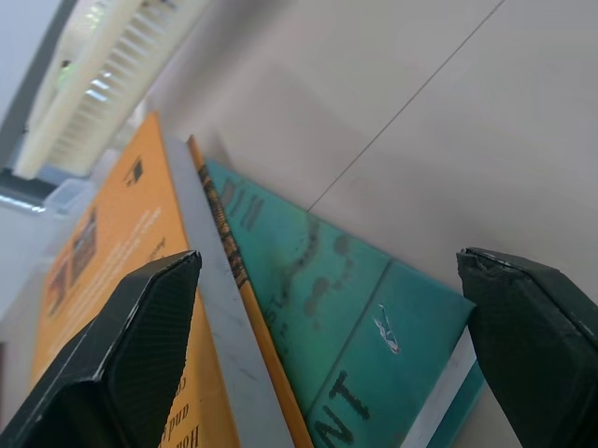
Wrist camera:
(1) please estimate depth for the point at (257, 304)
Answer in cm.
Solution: From the viewpoint of this photo, the point at (257, 304) is 13.6 cm away.
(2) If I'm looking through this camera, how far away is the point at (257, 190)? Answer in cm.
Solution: The point at (257, 190) sits 17.1 cm from the camera.
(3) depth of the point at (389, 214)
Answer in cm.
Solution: The estimated depth of the point at (389, 214) from the camera is 13.7 cm.
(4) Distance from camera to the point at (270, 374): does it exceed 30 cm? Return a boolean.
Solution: False
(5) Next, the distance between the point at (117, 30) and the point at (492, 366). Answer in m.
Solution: The distance of the point at (117, 30) from the point at (492, 366) is about 0.250 m.
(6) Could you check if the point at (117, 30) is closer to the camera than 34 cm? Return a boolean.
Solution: True
